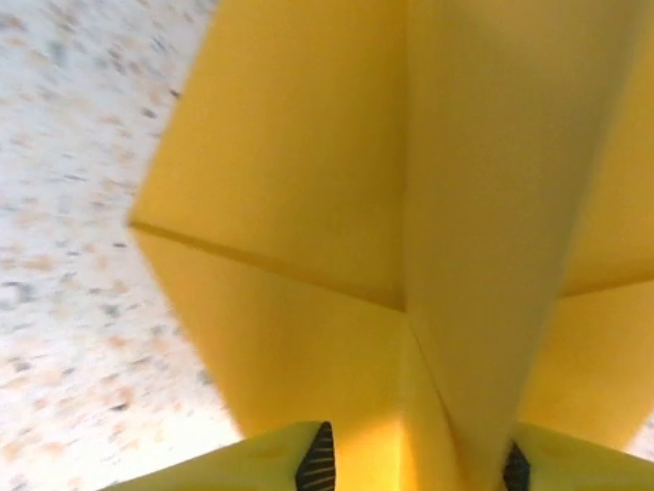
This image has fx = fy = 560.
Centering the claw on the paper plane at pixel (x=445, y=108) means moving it 0.2 inches right and 2.0 inches up.
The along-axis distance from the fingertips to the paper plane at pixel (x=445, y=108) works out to 0.9 inches.
